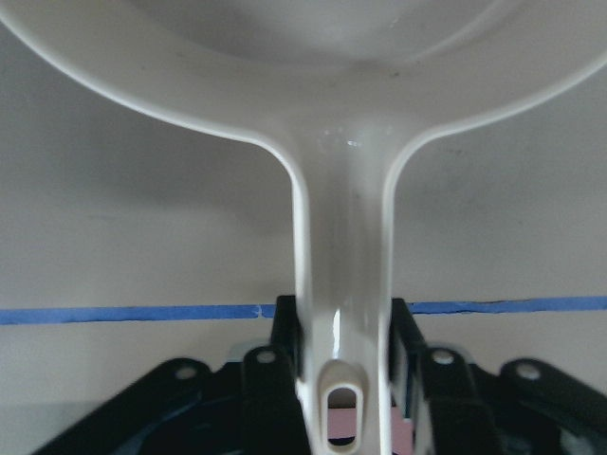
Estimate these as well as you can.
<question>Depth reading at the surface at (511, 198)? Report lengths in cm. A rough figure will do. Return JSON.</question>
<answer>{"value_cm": 22}</answer>
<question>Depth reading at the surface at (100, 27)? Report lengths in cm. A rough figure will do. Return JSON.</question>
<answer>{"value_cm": 14}</answer>
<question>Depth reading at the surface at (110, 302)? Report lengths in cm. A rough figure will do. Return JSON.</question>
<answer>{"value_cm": 21}</answer>
